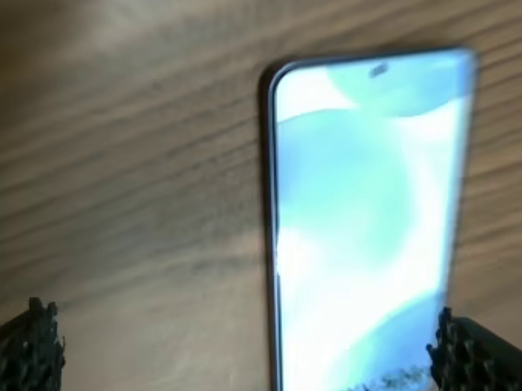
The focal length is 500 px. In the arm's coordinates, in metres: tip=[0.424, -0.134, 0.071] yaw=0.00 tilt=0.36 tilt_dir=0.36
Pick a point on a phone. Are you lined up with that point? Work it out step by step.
Phone: pixel (365, 114)
Spot straight below the gripper: (173, 192)
Error right in the picture ~ 0.064 m
Error up in the picture ~ 0.023 m
Picture right, in the arm's axes = (cos(yaw), sin(yaw)) = (cos(0.00), sin(0.00)) = (1.000, 0.000)
Picture up, in the arm's axes = (-sin(yaw), cos(yaw)) = (0.000, 1.000)
Move = error right * picture right + error up * picture up = 0.064 * (1.000, 0.000) + 0.023 * (0.000, 1.000) = (0.064, 0.023) m
Goal = tip + move = (0.424, -0.134) + (0.064, 0.023) = (0.488, -0.111) m
Distance to move = sqrt(0.064**2 + 0.023**2) = 0.068 m
Lined up (within 0.02 m)? 0.068 >= 0.02, so no
